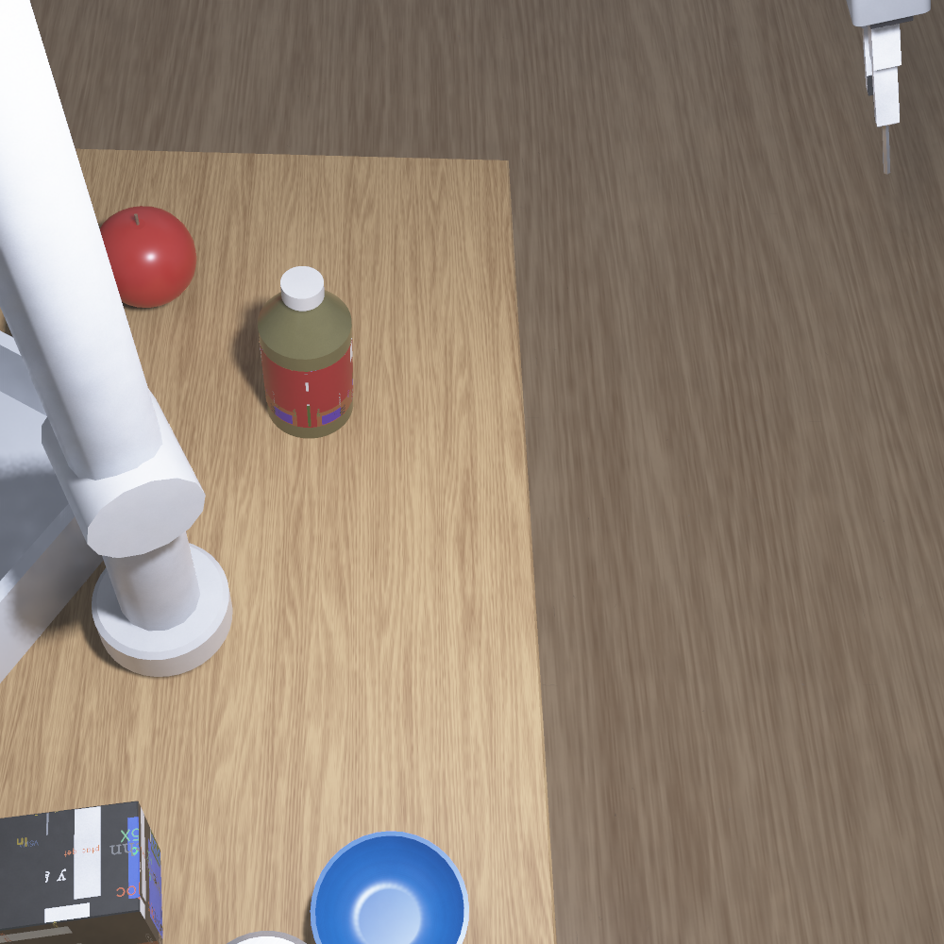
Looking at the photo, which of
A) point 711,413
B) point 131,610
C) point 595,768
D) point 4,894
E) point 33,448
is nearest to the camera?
point 4,894

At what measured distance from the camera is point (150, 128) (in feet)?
6.657

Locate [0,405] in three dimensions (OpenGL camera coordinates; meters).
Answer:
(-0.363, 0.051, -1.007)

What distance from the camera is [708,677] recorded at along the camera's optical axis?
1.581 m

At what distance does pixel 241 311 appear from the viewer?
1076mm

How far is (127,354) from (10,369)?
14.09 inches

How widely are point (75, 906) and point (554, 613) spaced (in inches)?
37.62

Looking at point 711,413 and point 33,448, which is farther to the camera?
point 711,413

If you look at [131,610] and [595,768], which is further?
[595,768]

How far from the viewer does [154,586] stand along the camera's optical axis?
0.826 m

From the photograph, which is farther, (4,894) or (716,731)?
(716,731)

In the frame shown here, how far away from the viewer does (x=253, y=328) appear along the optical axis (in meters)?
1.067

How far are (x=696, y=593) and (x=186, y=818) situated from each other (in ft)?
3.042

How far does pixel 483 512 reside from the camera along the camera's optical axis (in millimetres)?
985

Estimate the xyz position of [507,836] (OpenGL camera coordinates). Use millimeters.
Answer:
(23, -238, -852)

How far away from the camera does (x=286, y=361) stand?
933 mm

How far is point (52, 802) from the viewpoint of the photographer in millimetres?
845

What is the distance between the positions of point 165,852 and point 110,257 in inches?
17.97

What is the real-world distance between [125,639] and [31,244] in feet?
1.245

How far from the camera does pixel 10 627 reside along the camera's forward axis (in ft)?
2.839

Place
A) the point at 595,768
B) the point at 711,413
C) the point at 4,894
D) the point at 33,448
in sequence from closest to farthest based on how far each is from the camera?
1. the point at 4,894
2. the point at 33,448
3. the point at 595,768
4. the point at 711,413

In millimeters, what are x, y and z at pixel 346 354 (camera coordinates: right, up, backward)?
(-91, 86, -955)

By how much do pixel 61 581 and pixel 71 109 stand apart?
1351 mm
